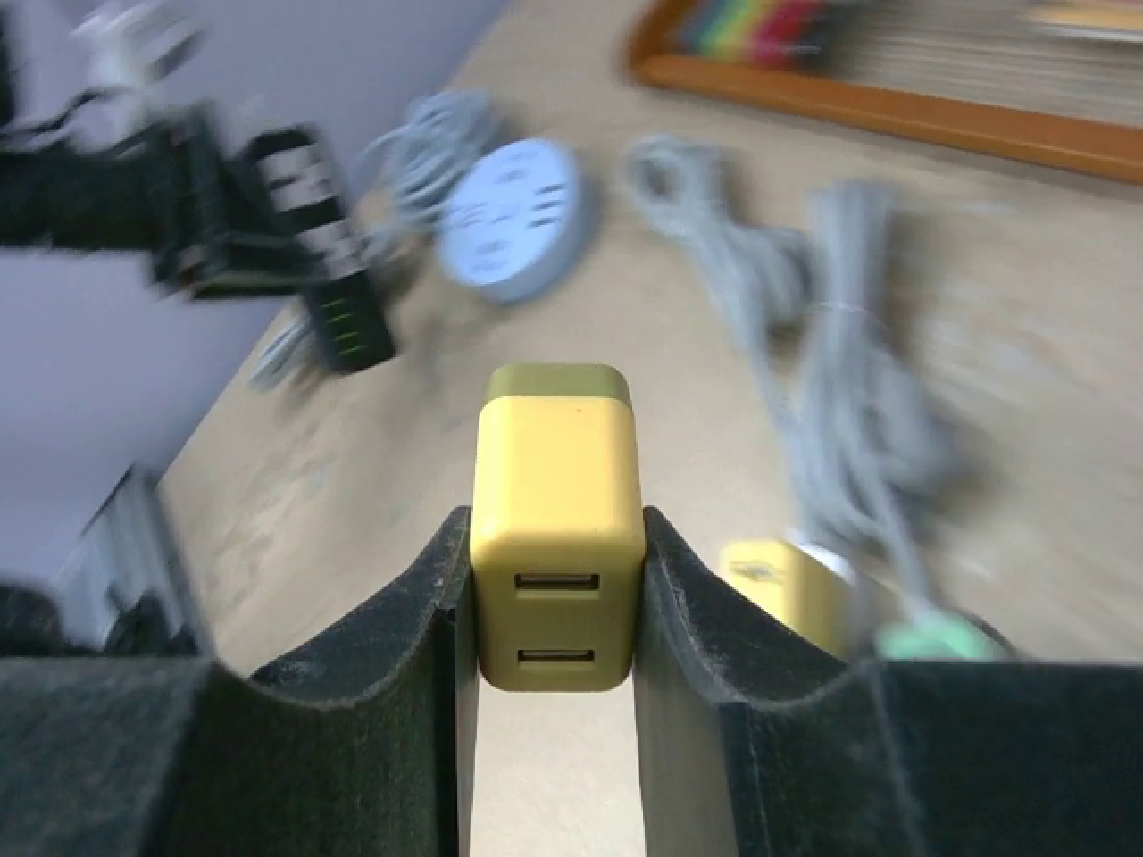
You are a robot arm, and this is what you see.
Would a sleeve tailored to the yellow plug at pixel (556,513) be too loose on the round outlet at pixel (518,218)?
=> No.
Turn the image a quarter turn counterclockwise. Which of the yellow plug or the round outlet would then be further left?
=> The round outlet.
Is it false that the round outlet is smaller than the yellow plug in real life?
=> Yes.
